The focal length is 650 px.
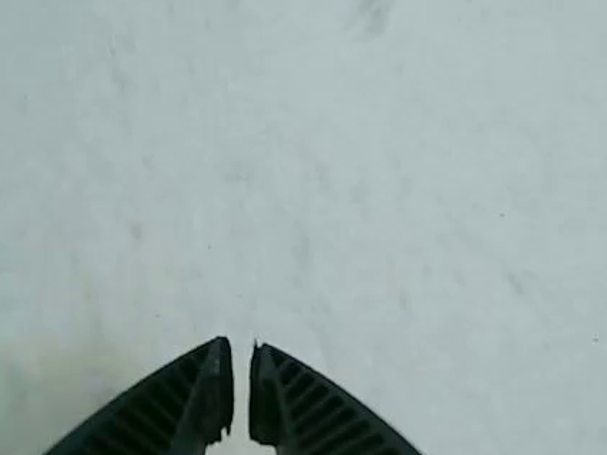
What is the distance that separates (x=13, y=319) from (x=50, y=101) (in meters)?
0.08

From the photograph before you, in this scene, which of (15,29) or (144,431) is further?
(15,29)

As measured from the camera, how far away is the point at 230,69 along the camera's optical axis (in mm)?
264

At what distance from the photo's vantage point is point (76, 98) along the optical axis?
0.809 ft

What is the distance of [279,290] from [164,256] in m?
0.04

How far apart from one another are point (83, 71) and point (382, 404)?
6.61 inches

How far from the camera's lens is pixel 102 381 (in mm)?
210

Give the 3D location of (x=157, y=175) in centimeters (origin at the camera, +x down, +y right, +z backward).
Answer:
(-1.9, -5.5, -24.2)

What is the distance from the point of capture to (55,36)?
0.845 feet

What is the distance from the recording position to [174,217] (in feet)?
0.78

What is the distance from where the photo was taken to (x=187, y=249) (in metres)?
0.23

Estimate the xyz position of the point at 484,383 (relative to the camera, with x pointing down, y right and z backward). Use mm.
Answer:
(55, 63, -226)

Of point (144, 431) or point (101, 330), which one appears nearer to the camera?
point (144, 431)

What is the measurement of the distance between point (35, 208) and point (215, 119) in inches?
2.99

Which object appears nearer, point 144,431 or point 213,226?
point 144,431

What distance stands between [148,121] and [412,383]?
5.43 inches

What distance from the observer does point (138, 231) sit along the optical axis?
23.4 cm

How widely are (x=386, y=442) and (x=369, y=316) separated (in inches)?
5.27

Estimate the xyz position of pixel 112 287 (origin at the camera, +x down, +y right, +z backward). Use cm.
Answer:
(2.1, -6.7, -22.4)

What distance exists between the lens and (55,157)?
23.5 cm

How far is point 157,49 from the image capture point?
260mm
